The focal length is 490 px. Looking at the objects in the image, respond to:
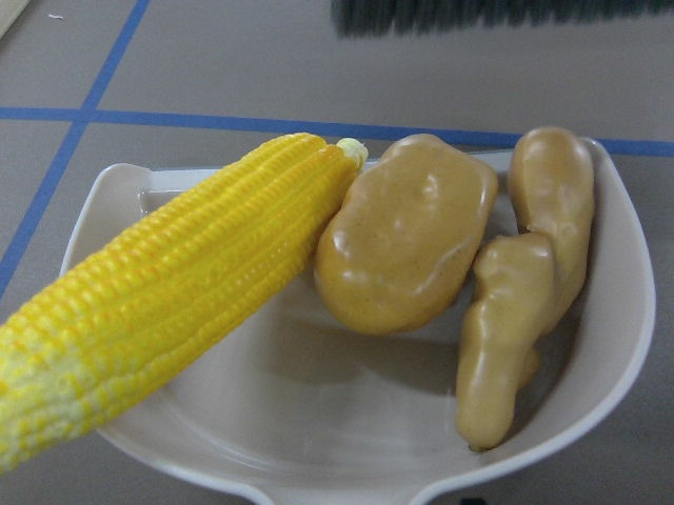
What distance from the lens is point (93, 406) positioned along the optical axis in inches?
5.53

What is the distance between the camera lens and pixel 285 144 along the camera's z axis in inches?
7.57

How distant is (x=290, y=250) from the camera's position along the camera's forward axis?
181mm

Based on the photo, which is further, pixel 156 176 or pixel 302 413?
pixel 156 176

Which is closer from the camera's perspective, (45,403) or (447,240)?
(45,403)

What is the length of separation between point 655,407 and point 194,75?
0.303 metres

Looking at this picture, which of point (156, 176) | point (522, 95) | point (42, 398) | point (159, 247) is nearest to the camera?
point (42, 398)

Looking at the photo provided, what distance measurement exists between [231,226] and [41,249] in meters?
0.149

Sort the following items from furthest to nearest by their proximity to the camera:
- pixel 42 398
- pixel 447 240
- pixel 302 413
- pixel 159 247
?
pixel 302 413 > pixel 447 240 > pixel 159 247 > pixel 42 398

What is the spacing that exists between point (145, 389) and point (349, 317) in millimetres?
71

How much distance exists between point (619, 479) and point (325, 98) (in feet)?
0.772

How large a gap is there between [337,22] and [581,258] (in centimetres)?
22.5

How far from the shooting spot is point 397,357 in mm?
208

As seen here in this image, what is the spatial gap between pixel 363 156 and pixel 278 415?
0.116 metres

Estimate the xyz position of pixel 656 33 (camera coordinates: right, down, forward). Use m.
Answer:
(0.194, -0.136, 0.296)

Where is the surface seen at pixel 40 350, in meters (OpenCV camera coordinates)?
(-0.081, 0.026, 0.133)

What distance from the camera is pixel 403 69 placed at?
0.294 meters

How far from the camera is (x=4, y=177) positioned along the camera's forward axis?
0.926 feet

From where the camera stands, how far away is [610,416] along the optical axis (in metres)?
0.194

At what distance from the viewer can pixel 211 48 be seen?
0.322 m

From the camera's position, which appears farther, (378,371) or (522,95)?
(522,95)

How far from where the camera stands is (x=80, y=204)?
26.8 cm

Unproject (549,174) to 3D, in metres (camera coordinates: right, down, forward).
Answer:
(0.083, -0.032, 0.193)
